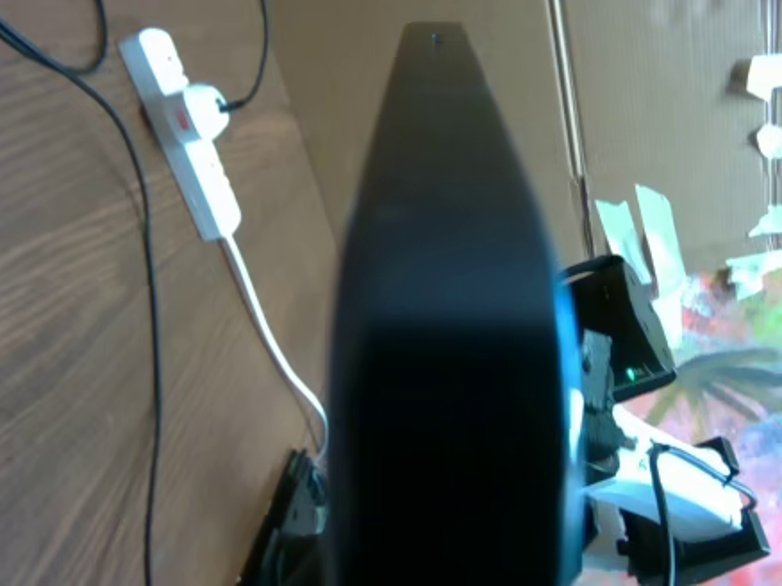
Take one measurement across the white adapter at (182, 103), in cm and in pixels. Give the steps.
Actual size ≈ 20.3 cm
Edges: (149, 29), (237, 224)
Apparent size = sqrt((237 - 149)^2 + (224 - 29)^2) = 214 px
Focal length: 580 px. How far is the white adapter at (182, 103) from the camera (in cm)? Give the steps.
Distance = focal length * actual size / apparent size = 580 * 20.3 / 214 = 55.0 cm
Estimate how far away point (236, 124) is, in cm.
72.8
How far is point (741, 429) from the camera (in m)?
1.174
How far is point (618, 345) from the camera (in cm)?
27.3
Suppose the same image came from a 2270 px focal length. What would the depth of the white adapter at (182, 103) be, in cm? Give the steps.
Distance = focal length * actual size / apparent size = 2270 * 20.3 / 214 = 215.3 cm
